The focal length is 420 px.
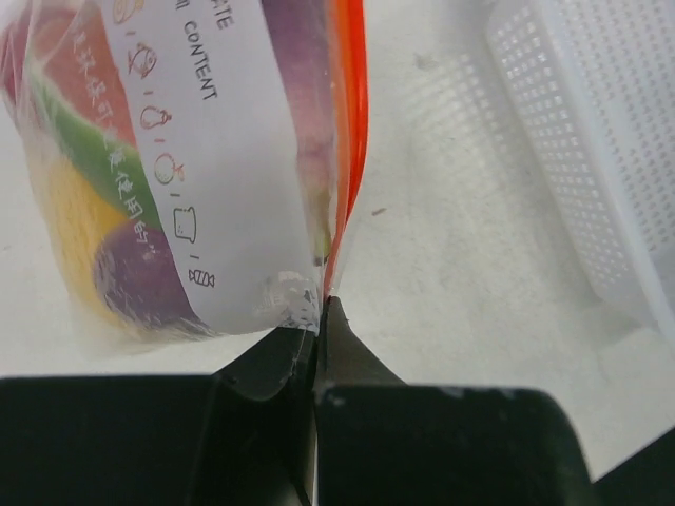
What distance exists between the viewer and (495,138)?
1.181 ft

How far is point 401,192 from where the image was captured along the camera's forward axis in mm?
345

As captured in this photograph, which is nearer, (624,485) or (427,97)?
(427,97)

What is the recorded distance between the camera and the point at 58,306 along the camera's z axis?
29.4 cm

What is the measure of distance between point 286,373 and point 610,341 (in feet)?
1.426

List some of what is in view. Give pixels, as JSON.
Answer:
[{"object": "zip-top bag", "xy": [237, 137]}]

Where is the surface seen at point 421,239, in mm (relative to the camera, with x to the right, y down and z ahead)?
(73, -15, 352)

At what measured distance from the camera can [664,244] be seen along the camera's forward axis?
40.8 cm

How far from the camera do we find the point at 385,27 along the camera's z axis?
33.1cm

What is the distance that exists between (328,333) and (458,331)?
289mm

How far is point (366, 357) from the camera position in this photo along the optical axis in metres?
0.090

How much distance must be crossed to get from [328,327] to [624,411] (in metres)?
0.450

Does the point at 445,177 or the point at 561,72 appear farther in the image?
the point at 445,177

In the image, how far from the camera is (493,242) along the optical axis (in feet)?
1.206

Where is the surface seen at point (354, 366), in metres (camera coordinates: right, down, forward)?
(0.004, 0.022, 0.084)

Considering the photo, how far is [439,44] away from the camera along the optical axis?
342 mm

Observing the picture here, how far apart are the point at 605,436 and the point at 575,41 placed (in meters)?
0.383

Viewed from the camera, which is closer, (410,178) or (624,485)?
(410,178)
